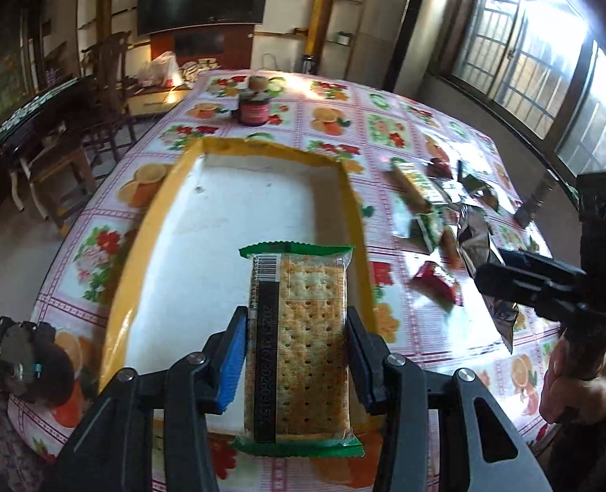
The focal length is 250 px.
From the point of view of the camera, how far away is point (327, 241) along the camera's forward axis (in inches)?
9.95

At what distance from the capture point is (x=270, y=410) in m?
0.083

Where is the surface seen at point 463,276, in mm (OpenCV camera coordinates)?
(205, 37, 263)

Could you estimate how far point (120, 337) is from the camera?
0.408 feet

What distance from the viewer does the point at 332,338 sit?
0.101 m

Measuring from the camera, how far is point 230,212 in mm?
253

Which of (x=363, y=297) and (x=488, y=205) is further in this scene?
(x=488, y=205)

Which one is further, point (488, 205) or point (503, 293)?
point (488, 205)

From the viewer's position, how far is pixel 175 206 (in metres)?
0.229

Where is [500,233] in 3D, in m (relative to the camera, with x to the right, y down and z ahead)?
(0.368, -0.025, 0.347)

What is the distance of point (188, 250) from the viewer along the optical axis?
214 millimetres

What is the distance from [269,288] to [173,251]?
0.147 metres

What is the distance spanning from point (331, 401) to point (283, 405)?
0.020m

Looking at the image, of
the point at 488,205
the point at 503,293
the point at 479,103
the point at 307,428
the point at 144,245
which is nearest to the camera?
the point at 307,428

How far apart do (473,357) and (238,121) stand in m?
0.496

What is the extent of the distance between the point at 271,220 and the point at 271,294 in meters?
0.156

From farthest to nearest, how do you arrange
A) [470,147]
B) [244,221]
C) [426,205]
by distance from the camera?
[470,147] → [426,205] → [244,221]

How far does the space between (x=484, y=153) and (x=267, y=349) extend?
708mm

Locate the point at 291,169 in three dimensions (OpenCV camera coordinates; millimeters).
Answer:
(-14, -97, 301)

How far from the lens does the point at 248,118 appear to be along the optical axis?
14.76 inches

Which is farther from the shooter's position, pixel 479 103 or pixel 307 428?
pixel 479 103

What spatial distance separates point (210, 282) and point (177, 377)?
143 mm

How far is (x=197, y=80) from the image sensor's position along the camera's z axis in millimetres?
479
